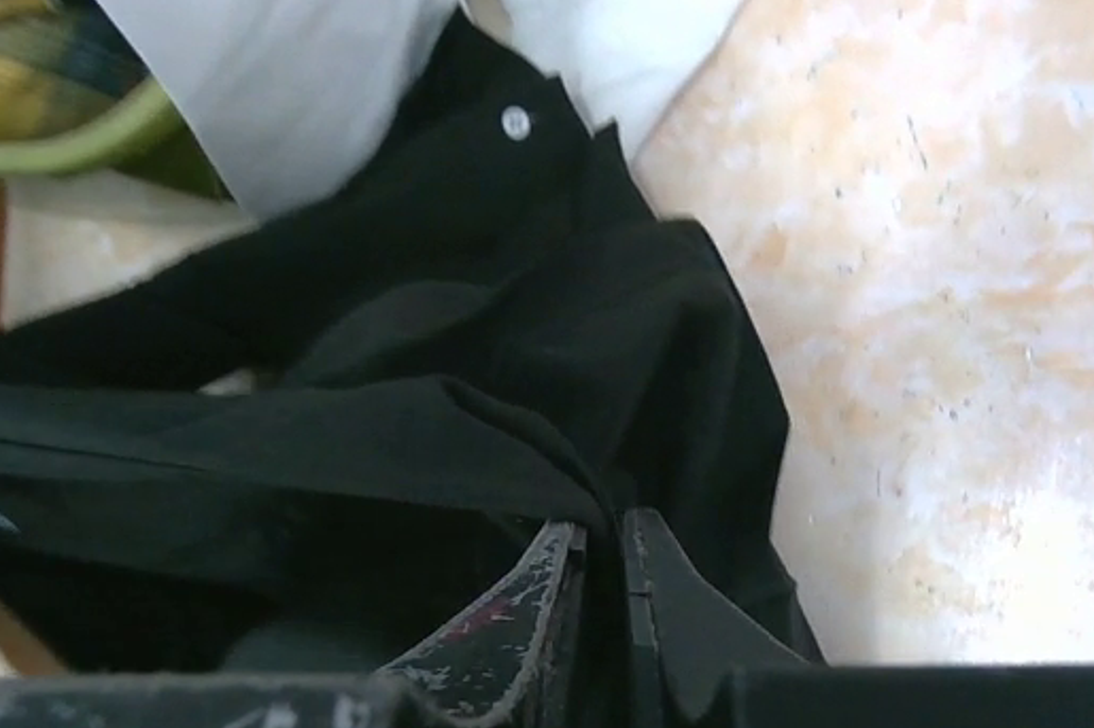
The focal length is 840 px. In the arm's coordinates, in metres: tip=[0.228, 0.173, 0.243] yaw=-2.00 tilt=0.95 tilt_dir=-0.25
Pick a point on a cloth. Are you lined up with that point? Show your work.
Cloth: at (41, 58)
Going straight down, the gripper lands at: (726, 488)
Offset right in the image ~ -0.246 m
Offset up in the image ~ 0.157 m
Image right, in the arm's axes = (cos(yaw), sin(yaw)) = (cos(-2.00), sin(-2.00)) = (-0.416, -0.909)
Image up, in the arm's axes = (-sin(yaw), cos(yaw)) = (0.909, -0.416)
Move = offset right * image right + offset up * image up = -0.246 * (-0.416, -0.909) + 0.157 * (0.909, -0.416) = (0.245, 0.158) m
New position = tip + move = (0.228, 0.173) + (0.245, 0.158) = (0.473, 0.331) m
Length of the move = sqrt(0.245**2 + 0.158**2) = 0.292 m
Lined up (within 0.02 m)? 0.292 >= 0.02, so no
